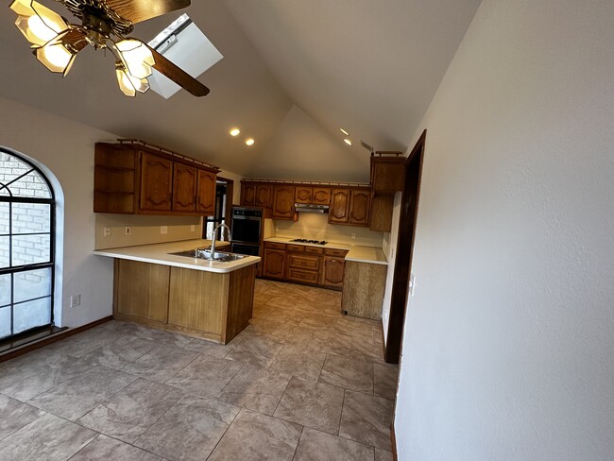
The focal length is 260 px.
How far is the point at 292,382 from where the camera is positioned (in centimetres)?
227

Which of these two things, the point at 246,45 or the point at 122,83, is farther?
the point at 246,45

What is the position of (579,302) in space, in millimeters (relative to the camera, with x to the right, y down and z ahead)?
(424, 113, 405)

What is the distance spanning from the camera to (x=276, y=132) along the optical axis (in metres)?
4.85

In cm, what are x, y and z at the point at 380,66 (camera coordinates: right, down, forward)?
(45, -101, 160)

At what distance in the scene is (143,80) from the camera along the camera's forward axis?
1.49 meters

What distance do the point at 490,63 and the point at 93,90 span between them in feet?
10.2

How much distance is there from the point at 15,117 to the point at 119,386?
2447 mm

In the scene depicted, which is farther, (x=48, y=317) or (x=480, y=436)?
(x=48, y=317)

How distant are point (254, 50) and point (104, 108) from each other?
166 centimetres

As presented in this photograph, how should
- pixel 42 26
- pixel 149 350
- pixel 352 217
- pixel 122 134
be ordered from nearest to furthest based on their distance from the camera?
pixel 42 26
pixel 149 350
pixel 122 134
pixel 352 217

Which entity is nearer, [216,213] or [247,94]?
[247,94]

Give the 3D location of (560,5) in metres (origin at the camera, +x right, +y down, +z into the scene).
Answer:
(0.51, -0.45, 0.52)

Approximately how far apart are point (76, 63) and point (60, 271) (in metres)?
2.02

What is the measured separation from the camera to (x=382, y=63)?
5.13 ft

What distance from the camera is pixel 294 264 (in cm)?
534

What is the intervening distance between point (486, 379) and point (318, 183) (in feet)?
16.4

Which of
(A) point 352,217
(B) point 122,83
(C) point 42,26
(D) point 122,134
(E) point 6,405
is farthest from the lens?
(A) point 352,217

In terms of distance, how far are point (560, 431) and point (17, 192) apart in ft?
12.4

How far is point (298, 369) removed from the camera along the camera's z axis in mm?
2457

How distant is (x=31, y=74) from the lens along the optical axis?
6.76 feet

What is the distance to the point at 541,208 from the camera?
518 millimetres

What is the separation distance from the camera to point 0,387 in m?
1.98
